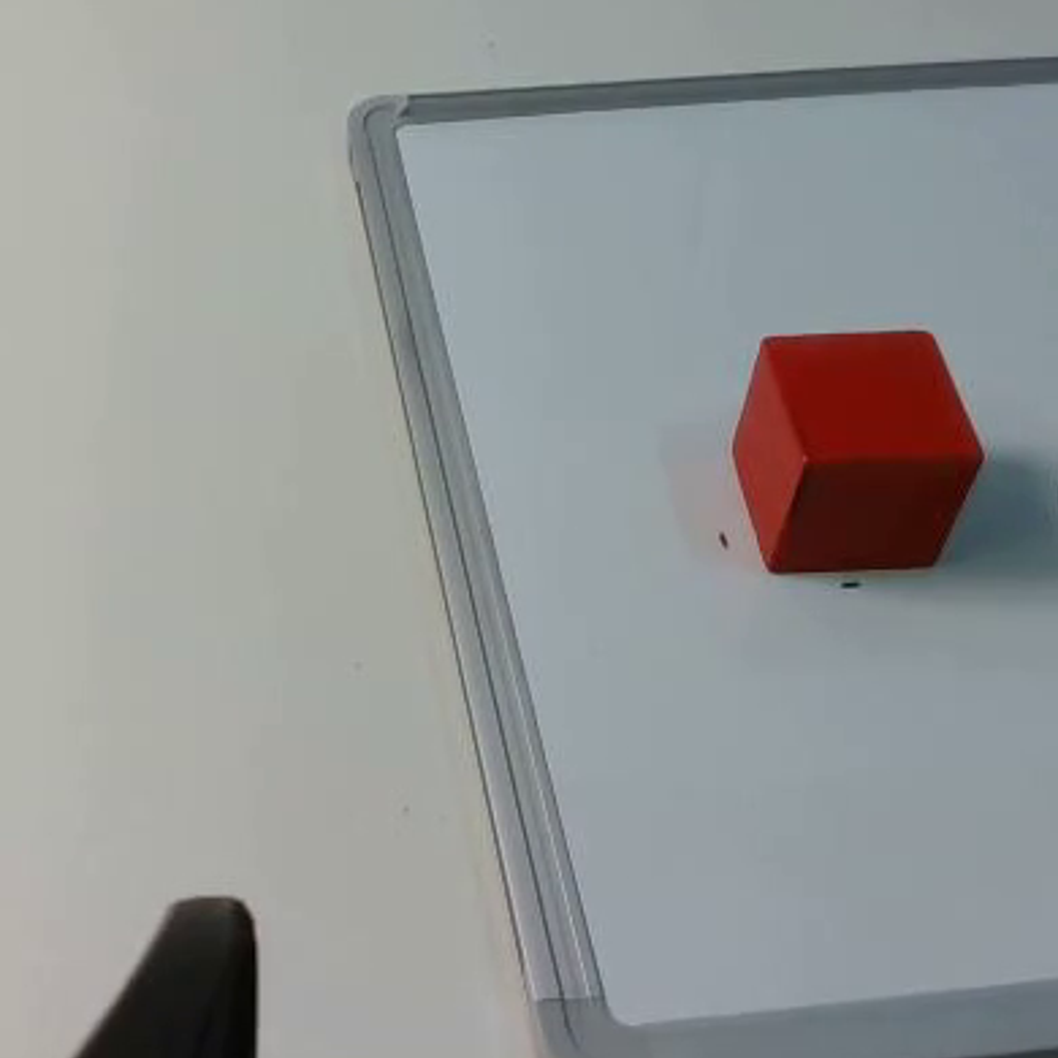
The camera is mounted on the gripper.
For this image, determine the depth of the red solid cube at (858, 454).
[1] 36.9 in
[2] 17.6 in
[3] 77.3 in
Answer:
2
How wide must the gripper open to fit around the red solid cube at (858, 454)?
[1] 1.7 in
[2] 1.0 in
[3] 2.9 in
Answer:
3
